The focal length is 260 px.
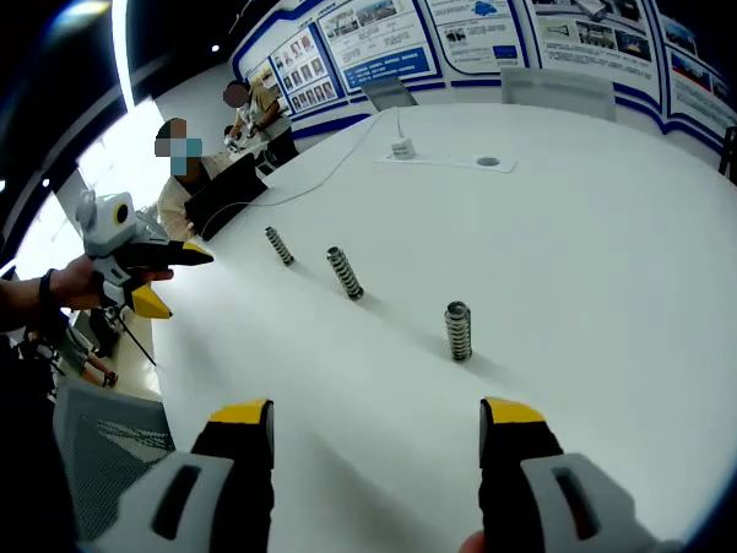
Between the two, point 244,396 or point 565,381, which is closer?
point 565,381

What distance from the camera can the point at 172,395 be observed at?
0.774 ft

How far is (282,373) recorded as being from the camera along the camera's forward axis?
0.22 meters

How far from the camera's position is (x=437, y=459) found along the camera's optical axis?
0.13 m

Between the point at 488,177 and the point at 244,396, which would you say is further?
the point at 488,177

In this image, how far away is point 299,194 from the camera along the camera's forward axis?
0.51 metres

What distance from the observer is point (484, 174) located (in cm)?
34.5

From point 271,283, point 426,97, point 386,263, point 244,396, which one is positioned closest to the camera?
point 244,396

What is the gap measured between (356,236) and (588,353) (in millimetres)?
287

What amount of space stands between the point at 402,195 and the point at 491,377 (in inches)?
11.32

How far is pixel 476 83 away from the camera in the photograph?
149.8 cm

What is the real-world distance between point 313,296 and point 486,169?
322 millimetres

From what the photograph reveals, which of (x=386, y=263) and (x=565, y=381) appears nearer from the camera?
(x=565, y=381)

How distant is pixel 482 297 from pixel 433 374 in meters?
0.08

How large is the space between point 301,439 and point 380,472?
0.07 m

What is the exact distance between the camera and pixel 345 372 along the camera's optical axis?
19.8 centimetres

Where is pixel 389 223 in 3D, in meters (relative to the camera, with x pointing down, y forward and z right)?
(-0.067, 0.324, 0.026)

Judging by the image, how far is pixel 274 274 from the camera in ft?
1.09

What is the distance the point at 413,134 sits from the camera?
0.59m

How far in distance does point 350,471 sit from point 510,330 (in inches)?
6.18

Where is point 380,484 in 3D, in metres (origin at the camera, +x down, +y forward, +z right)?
(0.134, 0.126, 0.006)

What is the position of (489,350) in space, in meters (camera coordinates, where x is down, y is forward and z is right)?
(0.054, 0.170, 0.089)

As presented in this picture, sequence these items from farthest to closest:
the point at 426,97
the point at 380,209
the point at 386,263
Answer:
1. the point at 426,97
2. the point at 380,209
3. the point at 386,263
